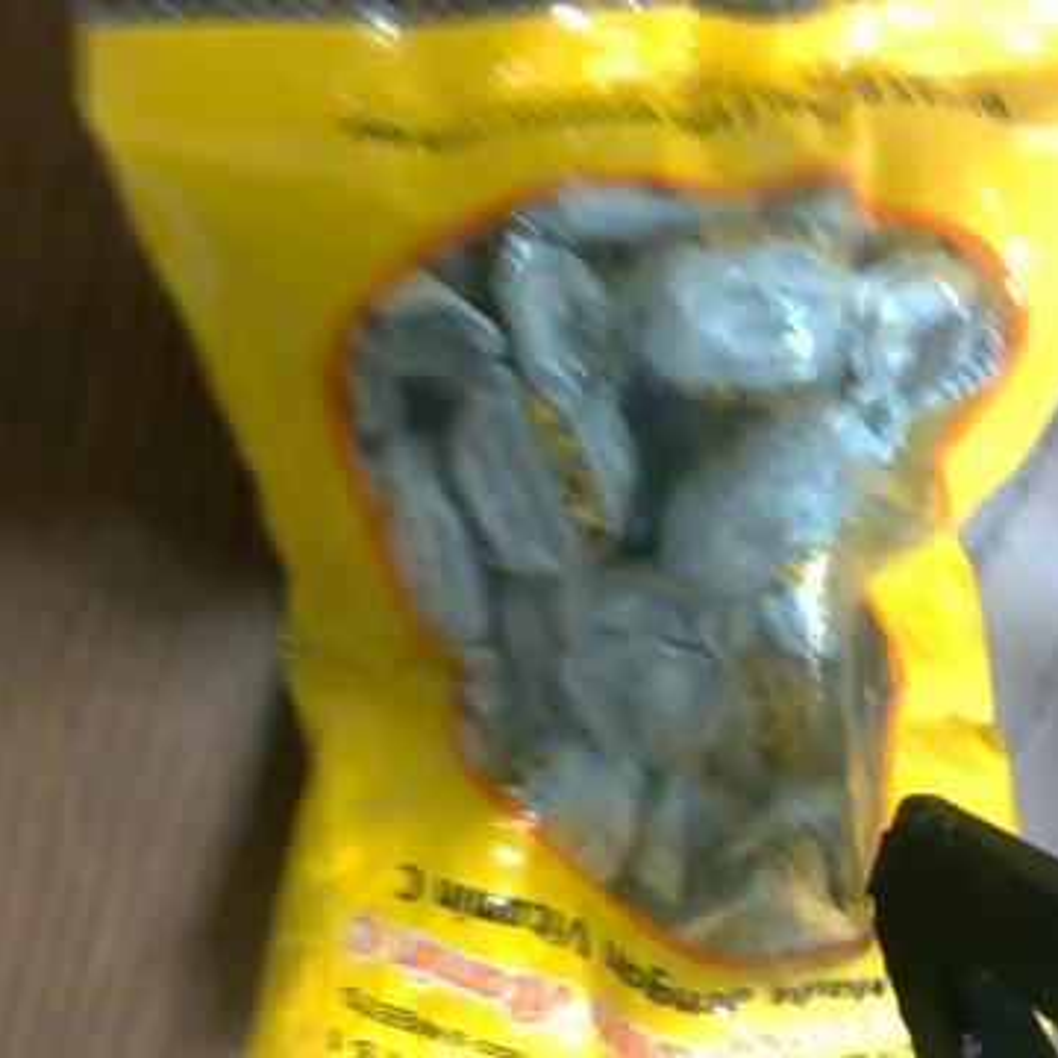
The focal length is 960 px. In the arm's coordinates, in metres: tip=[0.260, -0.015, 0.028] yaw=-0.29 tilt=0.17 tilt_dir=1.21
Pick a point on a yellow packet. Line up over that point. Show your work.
Yellow packet: at (648, 277)
Where the gripper would land: (406, 780)
Error right in the picture ≈ 0.022 m
Error up in the picture ≈ 0.058 m
Picture right, in the arm's axes = (cos(yaw), sin(yaw)) = (cos(-0.29), sin(-0.29)) = (0.958, -0.286)
Picture up, in the arm's axes = (-sin(yaw), cos(yaw)) = (0.286, 0.958)
Move = error right · picture right + error up · picture up = 0.022 · (0.958, -0.286) + 0.058 · (0.286, 0.958) = (0.038, 0.049) m
Goal = tip + move = (0.260, -0.015) + (0.038, 0.049) = (0.298, 0.034) m
Distance to move = √(0.038² + 0.049²) = 0.062 m
Lined up to begin with (within 0.02 m)? 0.062 ≥ 0.02, so no
